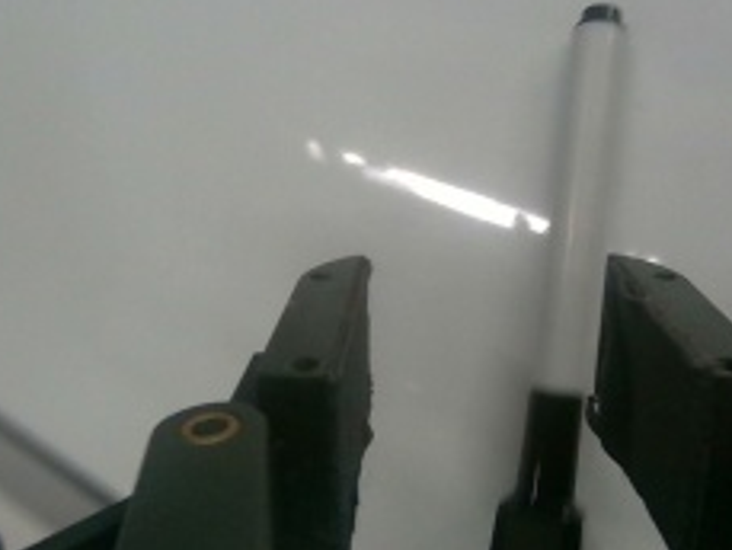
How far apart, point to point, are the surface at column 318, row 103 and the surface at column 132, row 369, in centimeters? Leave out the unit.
7.7
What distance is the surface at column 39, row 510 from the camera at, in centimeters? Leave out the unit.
20.3
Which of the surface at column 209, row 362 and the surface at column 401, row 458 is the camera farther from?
surface at column 209, row 362
